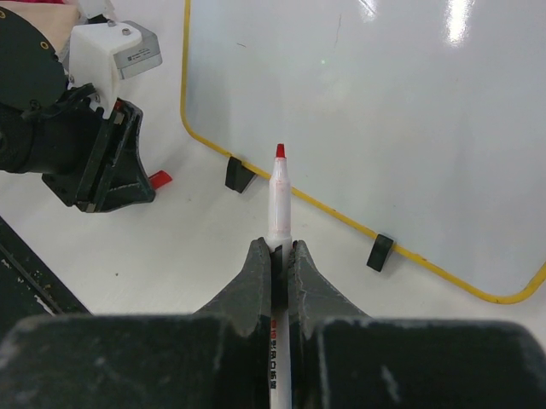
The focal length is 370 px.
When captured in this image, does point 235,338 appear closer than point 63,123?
Yes

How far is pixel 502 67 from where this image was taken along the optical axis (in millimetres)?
205

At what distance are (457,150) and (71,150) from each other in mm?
279

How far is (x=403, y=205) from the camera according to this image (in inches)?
10.78

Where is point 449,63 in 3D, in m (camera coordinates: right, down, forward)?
(0.108, -0.087, 0.221)

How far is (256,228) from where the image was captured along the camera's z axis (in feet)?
1.174

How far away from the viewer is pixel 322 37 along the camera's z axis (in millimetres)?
265

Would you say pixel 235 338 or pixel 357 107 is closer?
pixel 235 338

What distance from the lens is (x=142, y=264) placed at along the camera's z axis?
1.207ft

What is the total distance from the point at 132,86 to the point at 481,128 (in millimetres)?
428

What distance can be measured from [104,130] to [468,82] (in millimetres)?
262

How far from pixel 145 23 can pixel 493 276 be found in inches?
21.89

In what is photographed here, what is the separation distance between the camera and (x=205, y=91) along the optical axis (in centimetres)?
35.6

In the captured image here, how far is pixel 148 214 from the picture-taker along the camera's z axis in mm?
394

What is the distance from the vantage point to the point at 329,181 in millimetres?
306

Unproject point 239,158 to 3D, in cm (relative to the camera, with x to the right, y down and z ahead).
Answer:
(-3.2, -4.4, 36.0)

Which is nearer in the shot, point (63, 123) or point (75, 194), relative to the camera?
point (63, 123)

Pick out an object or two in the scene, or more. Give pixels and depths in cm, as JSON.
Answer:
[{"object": "white marker", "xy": [277, 196], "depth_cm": 13.5}]
